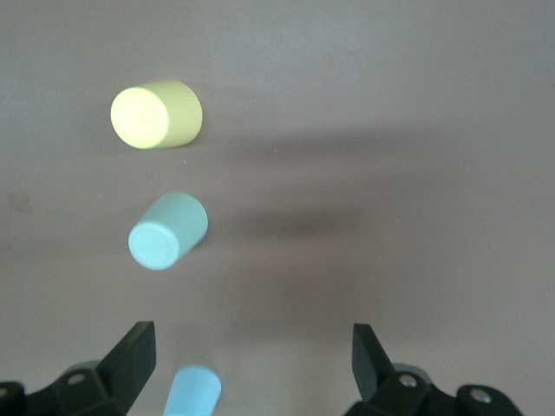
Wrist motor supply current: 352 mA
If I'm looking through this camera, how far away is the surface at column 532, row 213?
=> 0.398 meters, roughly.
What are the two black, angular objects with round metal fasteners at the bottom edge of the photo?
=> They are the fingers of the gripper.
Give the depth of the surface at column 238, row 355 relative to the camera.
=> About 0.499 meters.
Estimate the distance that separates the blue cup seen at column 192, row 394 and the yellow cup seen at column 157, row 115.
=> I'd say 0.383 meters.
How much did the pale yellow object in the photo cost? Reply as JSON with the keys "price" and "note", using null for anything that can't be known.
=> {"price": null, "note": "The price can't be told from the photo."}
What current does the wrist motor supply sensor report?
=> The wrist motor supply current is 352 mA.
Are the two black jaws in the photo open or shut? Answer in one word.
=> Open
farther from camera: the blue cup seen at column 192, row 394 or the yellow cup seen at column 157, row 115?
=> The blue cup, it's more distant.
